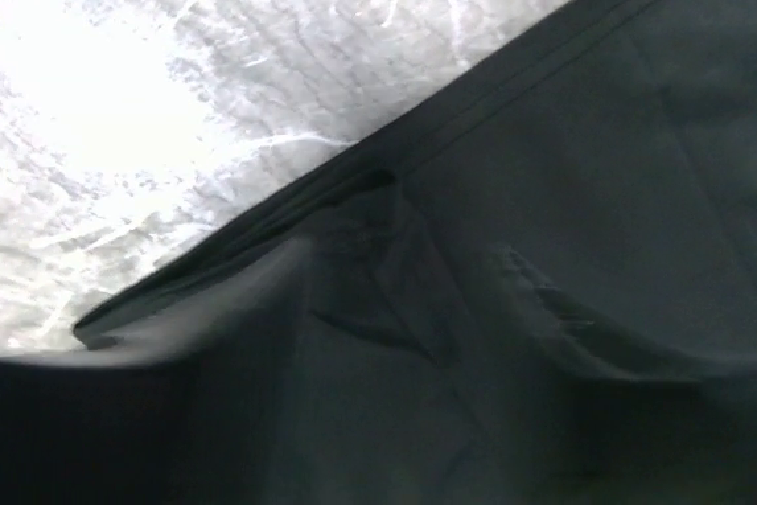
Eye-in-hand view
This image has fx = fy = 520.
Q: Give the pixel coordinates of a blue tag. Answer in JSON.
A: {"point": null}
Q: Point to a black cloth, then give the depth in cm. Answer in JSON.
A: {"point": [552, 214], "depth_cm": 21}
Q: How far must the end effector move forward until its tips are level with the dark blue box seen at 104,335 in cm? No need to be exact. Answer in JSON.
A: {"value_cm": null}
